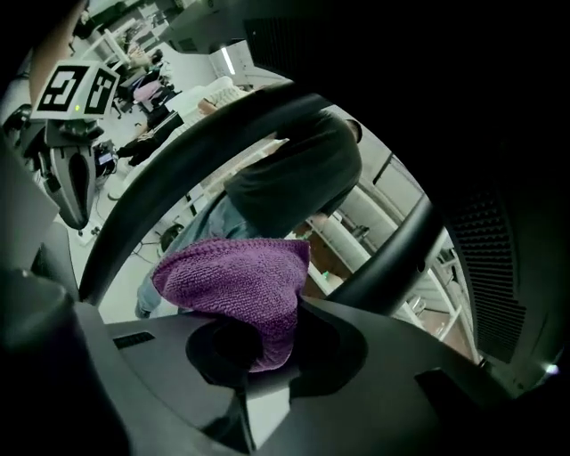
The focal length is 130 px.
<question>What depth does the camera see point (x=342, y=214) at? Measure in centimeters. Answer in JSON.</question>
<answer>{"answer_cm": 177.4}</answer>
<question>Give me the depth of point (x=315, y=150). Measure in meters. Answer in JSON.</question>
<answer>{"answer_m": 0.471}</answer>
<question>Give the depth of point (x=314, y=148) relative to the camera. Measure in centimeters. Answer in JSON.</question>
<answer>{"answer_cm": 46.9}</answer>
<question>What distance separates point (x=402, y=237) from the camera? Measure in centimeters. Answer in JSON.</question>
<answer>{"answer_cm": 10.9}</answer>
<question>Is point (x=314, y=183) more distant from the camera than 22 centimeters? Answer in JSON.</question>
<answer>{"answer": true}</answer>
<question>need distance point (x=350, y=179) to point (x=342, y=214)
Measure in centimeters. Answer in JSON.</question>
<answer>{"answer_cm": 130.9}</answer>
